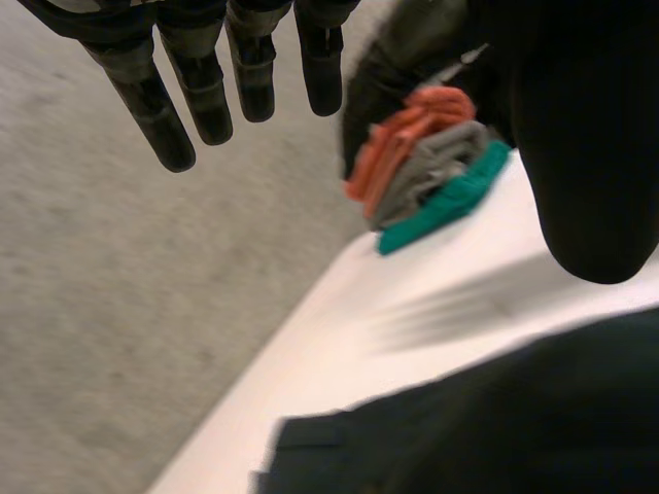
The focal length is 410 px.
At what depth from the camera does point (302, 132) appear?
1.02m

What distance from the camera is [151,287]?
2.199ft

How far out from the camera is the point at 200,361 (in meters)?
0.68

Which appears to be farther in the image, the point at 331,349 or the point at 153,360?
the point at 153,360

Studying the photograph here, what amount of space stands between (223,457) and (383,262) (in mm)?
363

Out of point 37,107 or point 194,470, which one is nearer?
point 194,470

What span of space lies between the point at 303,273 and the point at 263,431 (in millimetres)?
442

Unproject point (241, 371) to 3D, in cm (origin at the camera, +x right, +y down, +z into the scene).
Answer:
(-15.8, 21.5, 71.7)

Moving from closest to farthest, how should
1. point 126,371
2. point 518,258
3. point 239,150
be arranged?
point 518,258 < point 126,371 < point 239,150

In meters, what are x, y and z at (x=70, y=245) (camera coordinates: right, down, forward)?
(-0.399, -0.008, 0.616)

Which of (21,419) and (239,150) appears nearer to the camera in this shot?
(21,419)

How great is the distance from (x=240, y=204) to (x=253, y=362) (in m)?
0.32

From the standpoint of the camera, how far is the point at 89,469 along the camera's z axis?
54.1 centimetres

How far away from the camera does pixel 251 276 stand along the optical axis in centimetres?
79.4

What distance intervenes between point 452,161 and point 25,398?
2.161 feet

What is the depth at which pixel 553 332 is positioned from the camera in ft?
0.93

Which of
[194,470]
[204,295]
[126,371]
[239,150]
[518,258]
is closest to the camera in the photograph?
[518,258]

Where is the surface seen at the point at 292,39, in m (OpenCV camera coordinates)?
(-0.104, -0.584, 1.112)

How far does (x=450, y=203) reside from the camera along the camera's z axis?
0.56 meters

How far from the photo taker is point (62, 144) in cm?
65.6

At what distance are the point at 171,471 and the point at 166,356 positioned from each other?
0.554ft

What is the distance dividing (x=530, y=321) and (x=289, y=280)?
588mm

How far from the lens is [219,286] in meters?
0.74
